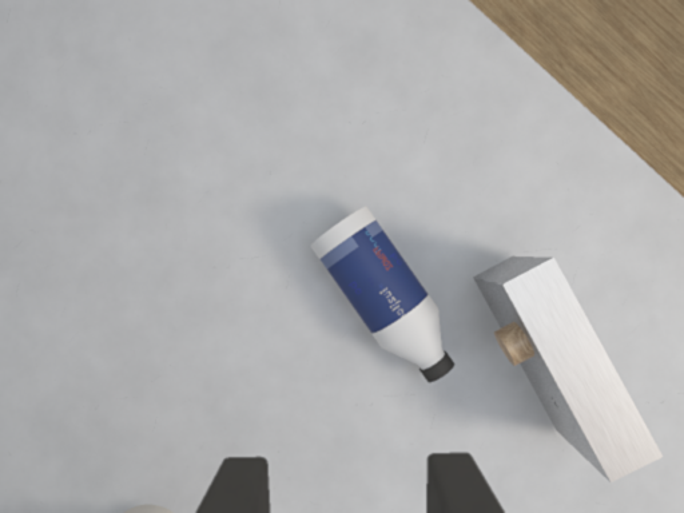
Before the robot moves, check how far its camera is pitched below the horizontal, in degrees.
87
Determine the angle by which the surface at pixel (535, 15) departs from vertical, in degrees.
0
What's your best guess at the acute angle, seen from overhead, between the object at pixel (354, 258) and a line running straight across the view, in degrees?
55
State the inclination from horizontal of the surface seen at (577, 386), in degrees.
0
